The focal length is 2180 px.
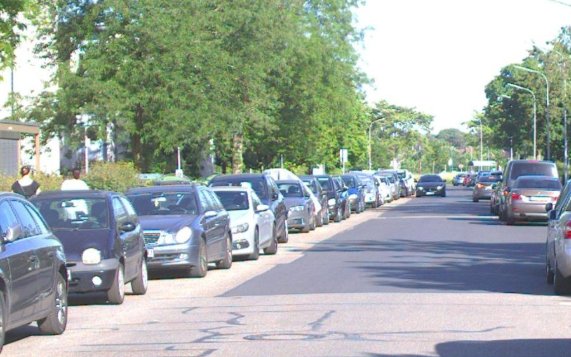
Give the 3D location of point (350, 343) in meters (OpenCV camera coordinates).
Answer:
(0.58, 1.47, 19.55)

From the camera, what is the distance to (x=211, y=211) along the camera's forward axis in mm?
35043

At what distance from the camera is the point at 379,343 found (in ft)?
64.0

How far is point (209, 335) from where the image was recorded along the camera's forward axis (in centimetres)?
2091

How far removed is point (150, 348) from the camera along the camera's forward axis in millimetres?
19414

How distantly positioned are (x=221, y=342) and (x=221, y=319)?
3.15 meters

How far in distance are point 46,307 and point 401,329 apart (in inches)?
137

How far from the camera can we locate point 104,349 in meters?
19.6

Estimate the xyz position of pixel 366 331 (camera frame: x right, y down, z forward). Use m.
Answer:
(0.77, 1.46, 20.78)

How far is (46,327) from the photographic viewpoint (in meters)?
22.6

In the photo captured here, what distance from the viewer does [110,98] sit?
79526 mm

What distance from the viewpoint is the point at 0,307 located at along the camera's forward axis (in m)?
18.7

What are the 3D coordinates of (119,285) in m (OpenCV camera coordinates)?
(-2.07, 1.32, 27.23)

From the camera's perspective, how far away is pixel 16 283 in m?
19.3
